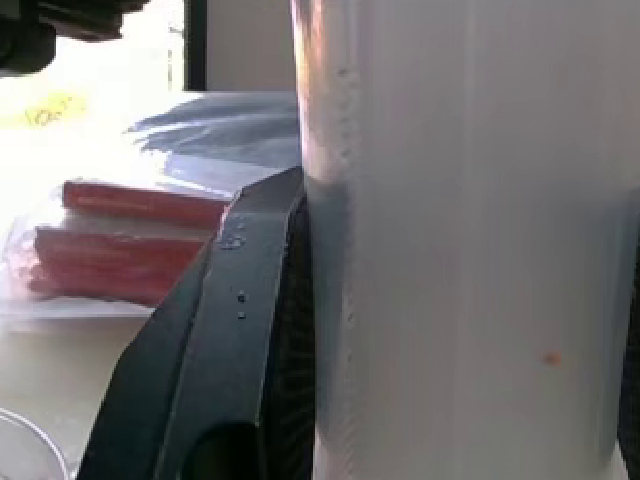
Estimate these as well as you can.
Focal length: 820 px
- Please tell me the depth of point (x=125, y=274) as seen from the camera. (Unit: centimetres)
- Roughly 45.6 centimetres.
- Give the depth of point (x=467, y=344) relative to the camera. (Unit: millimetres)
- Estimated at 79 millimetres.
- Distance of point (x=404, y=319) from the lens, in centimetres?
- I'd estimate 8.0 centimetres.
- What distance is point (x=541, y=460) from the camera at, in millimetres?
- Maybe 85 millimetres.
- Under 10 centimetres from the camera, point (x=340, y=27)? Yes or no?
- yes
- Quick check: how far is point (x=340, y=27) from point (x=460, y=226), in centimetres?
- The distance is about 2.1 centimetres.
